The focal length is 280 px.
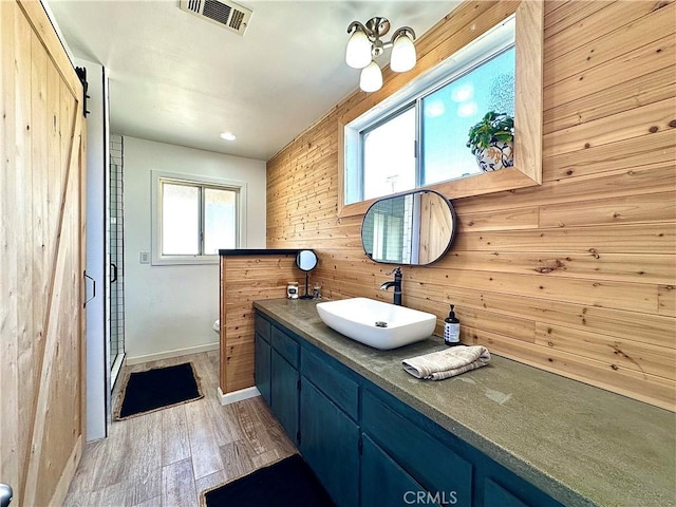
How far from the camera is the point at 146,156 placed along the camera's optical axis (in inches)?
125

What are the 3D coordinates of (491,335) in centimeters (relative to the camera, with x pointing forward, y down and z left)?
(126, 36, -68)

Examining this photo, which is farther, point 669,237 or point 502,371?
point 502,371

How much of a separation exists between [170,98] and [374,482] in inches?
114

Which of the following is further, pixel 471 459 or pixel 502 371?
pixel 502 371

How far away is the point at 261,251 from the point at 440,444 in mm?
1891

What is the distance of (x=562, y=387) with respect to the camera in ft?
3.11

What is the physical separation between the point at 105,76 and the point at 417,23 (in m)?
2.08

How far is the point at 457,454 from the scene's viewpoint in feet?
2.52

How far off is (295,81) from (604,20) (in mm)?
1703

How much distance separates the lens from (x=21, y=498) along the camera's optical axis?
0.97m

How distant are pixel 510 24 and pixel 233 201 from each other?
339 cm

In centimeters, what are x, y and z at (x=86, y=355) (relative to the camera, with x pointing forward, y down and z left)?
(180, 65, 160)

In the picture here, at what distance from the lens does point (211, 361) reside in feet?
10.5

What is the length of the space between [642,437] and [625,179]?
732 millimetres

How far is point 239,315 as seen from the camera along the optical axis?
7.54 ft

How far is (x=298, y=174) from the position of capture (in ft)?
10.0

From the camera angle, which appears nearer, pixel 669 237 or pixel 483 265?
pixel 669 237

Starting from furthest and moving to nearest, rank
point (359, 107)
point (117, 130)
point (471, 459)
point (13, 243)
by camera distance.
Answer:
point (117, 130), point (359, 107), point (13, 243), point (471, 459)

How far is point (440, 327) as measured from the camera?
1.48 m

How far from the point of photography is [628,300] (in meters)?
0.89

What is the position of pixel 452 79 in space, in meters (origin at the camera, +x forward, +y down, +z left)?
(1.57, -0.97, -0.64)

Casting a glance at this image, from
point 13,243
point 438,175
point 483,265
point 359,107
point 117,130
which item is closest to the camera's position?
point 13,243
